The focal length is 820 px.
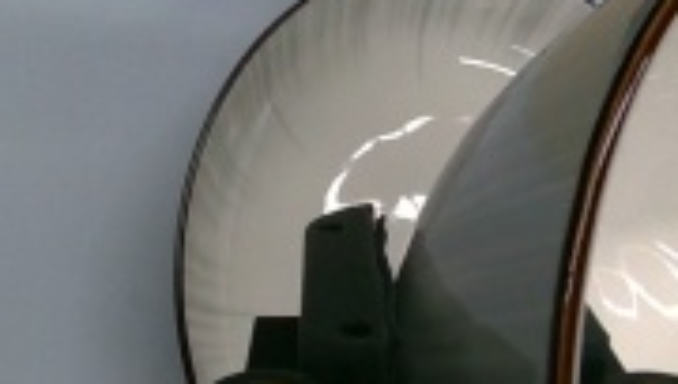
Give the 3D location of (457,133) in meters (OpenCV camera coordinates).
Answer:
(0.034, -0.016, 0.234)

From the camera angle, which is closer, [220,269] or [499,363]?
[499,363]

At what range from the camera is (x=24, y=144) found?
0.189 m

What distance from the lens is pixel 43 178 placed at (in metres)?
0.188

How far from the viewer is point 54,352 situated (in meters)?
0.176

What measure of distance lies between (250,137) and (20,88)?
0.054m

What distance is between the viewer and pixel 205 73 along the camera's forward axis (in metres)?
0.215

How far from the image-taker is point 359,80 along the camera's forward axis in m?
0.218

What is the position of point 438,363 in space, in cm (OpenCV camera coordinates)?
(1.0, 1.8, 8.3)

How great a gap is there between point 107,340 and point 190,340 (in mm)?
33

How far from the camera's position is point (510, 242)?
0.260ft

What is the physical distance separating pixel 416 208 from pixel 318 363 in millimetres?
144

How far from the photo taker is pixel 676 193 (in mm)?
150

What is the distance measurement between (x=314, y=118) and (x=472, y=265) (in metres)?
0.129

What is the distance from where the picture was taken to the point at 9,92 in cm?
19.1

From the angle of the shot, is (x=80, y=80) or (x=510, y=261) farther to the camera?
(x=80, y=80)

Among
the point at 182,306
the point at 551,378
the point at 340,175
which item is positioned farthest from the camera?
the point at 340,175

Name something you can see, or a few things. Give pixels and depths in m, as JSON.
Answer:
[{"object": "plate", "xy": [355, 148], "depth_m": 0.217}]
